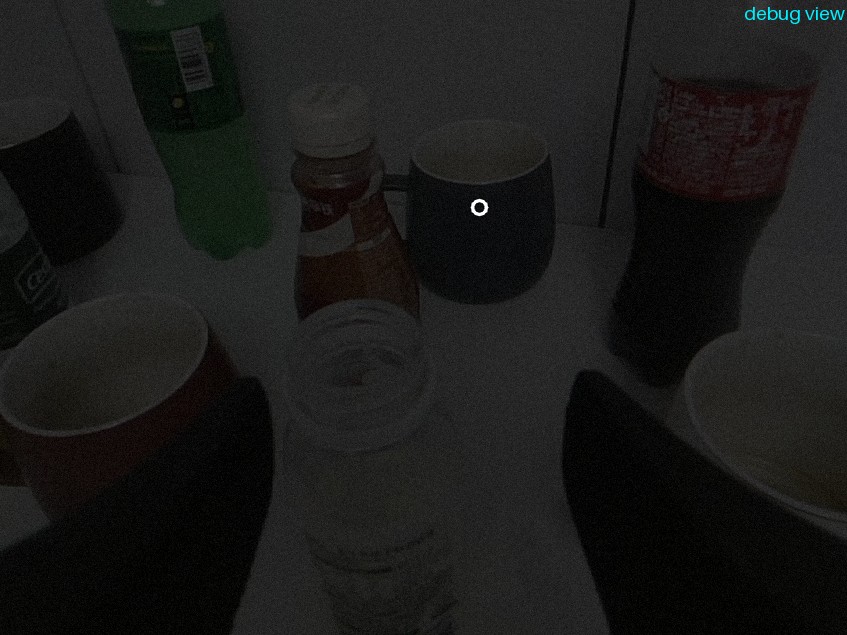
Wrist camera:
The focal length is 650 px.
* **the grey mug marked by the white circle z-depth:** 33.3cm
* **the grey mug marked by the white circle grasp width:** 8.3cm
